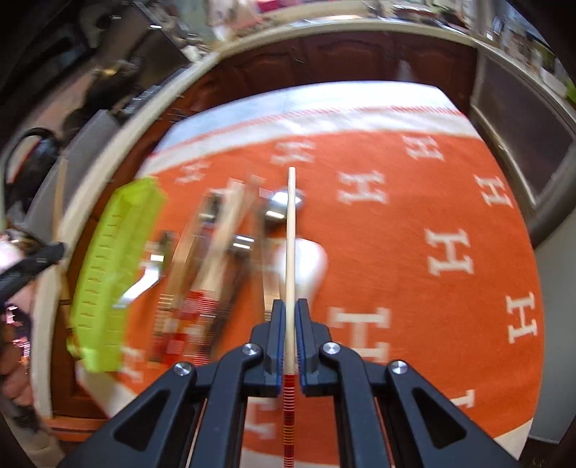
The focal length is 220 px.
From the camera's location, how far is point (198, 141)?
38.2cm

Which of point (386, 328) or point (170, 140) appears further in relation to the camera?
point (170, 140)

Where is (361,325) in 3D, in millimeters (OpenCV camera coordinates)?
(59, 63, 165)

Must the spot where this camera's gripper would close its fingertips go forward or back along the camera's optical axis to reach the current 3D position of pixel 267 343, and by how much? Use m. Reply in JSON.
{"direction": "back", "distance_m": 0.044}

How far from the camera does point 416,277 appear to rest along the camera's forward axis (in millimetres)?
168

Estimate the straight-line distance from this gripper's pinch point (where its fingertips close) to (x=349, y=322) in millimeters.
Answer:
67

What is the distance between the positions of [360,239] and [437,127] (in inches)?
9.30

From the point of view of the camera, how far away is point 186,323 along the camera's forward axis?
0.21 m

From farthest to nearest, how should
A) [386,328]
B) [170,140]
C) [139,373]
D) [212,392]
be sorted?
1. [170,140]
2. [139,373]
3. [386,328]
4. [212,392]

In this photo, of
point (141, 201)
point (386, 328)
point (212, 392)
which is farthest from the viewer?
point (141, 201)

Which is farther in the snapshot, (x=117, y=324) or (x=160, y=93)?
(x=160, y=93)

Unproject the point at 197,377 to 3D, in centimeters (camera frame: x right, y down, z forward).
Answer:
(-3.4, 4.8, 6.6)

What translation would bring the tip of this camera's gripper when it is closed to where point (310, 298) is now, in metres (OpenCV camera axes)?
(0.017, 0.005, 0.051)

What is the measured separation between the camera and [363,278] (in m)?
0.18

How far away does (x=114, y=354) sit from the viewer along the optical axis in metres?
0.20

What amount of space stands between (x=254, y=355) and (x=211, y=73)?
0.97 m

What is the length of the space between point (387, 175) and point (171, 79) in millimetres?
808

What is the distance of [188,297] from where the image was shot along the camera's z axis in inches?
8.60

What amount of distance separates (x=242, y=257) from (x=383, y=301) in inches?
5.49

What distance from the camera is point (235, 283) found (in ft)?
0.69

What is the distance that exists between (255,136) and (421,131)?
10.20 inches

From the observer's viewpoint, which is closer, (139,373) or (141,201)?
(139,373)

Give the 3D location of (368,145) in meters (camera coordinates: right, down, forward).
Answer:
(0.103, -0.133, 0.251)

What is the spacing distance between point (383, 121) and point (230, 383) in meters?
0.35

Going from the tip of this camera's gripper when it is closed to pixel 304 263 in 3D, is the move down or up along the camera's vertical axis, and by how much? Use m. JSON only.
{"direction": "up", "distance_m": 0.023}

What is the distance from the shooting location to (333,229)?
0.21 metres

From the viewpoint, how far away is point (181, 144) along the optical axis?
0.40 m
